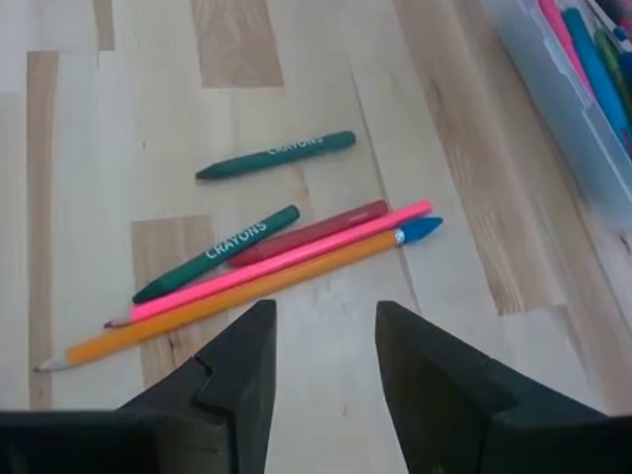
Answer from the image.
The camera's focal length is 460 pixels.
Input: If a tool sits on the right side of the separate short green crayon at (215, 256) in the camera's view and pushes it sideways, will the separate short green crayon move away from the gripper?
A. yes B. no
Output: A. yes
Input: When laying out callouts, which side of the separate short green crayon, right or left, is nearer the gripper?
A. right B. left
Output: A. right
